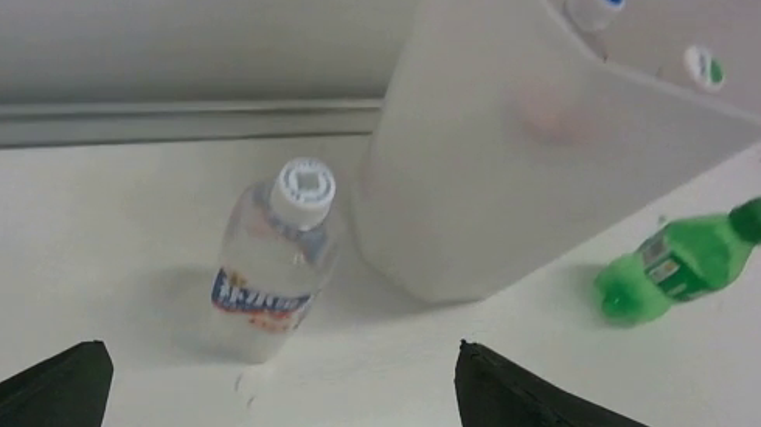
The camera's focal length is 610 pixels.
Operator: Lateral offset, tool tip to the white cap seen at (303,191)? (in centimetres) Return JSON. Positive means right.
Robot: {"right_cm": 0.8}
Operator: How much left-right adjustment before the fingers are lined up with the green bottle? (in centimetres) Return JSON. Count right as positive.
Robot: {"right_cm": 30.8}
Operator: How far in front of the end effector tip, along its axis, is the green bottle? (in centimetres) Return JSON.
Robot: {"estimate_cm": 22.7}
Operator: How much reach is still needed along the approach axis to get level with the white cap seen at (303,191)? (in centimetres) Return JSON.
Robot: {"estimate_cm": 14.4}
